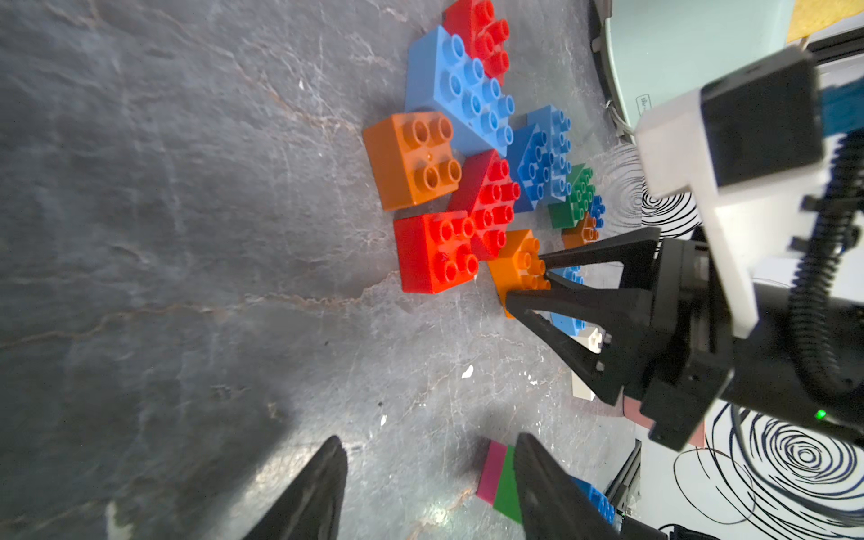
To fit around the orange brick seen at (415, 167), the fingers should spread 36 mm.
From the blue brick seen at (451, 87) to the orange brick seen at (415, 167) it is 46 mm.
